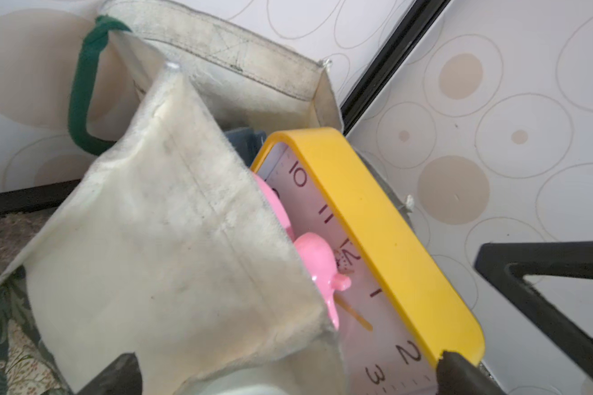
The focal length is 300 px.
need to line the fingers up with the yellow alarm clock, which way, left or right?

right

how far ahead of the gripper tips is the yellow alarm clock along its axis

approx. 3.5 cm

